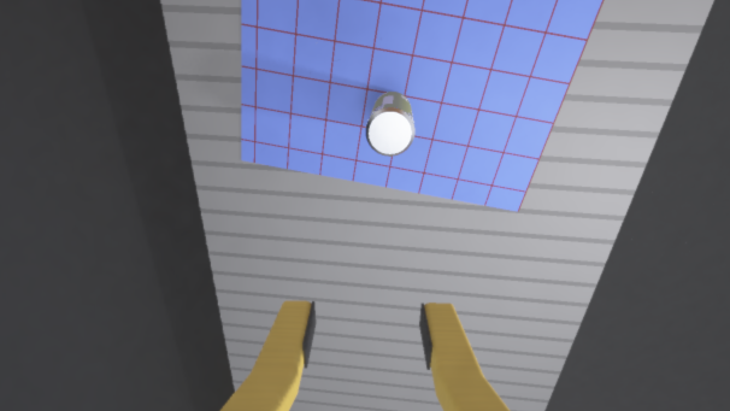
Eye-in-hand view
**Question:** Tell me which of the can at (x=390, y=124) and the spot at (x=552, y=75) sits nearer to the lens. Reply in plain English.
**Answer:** The can at (x=390, y=124) is nearer.

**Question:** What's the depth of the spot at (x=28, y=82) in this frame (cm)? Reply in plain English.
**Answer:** It's about 48.7 centimetres away.

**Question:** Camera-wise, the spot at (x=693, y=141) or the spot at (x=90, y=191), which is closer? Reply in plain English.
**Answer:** The spot at (x=90, y=191), I think.

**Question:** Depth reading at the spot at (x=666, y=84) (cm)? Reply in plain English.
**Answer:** Somewhere near 44.5 centimetres.

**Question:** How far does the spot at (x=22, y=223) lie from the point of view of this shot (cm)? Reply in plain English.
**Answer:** It's about 49.1 centimetres away.

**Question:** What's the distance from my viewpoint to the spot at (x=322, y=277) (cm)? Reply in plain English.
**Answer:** Its depth is about 62.8 centimetres.

